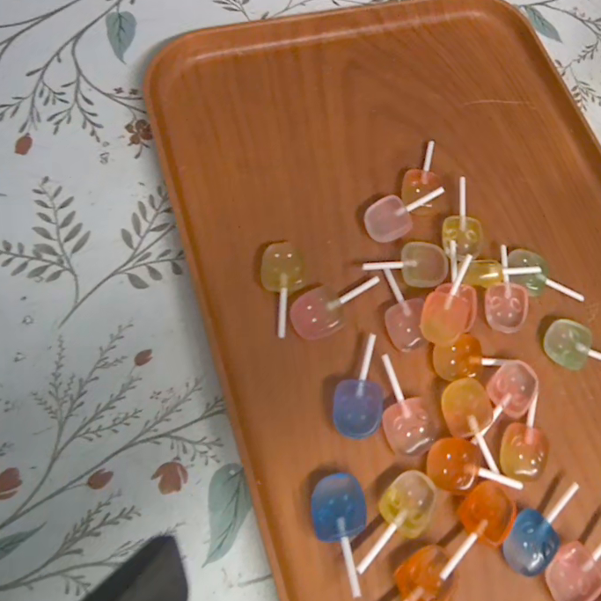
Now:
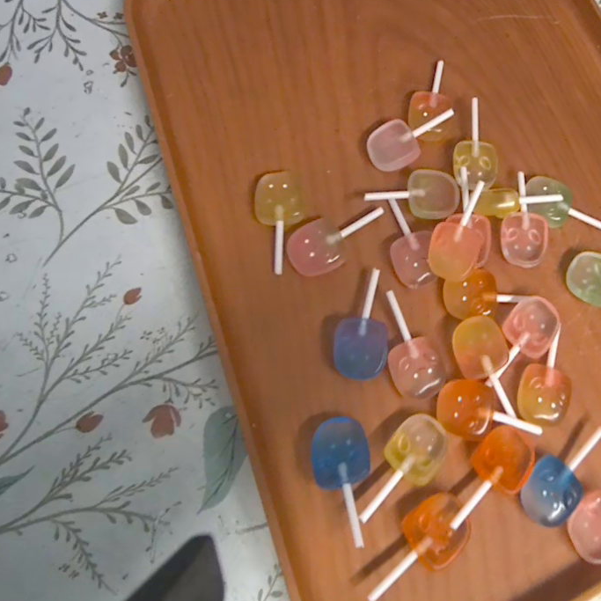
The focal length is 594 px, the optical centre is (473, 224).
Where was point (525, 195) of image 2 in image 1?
[507, 267]
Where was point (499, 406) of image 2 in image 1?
[484, 463]
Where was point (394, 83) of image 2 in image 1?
[389, 160]
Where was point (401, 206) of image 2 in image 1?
[395, 275]
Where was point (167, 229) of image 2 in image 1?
[177, 294]
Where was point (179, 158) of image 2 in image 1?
[191, 227]
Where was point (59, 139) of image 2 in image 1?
[75, 207]
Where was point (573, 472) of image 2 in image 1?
[550, 525]
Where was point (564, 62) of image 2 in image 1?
[541, 144]
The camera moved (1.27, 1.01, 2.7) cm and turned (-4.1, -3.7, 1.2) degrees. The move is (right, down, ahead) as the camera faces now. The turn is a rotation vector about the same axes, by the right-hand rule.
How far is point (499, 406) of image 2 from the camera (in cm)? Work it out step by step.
Same point in image 1: (484, 463)
Lens distortion: small, but non-square pixels can throw off triangulation
Estimated depth ≈ 23.7 cm
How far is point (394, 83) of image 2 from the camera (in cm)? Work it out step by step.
Same point in image 1: (389, 160)
Lens distortion: small, but non-square pixels can throw off triangulation
Estimated depth ≈ 28.6 cm
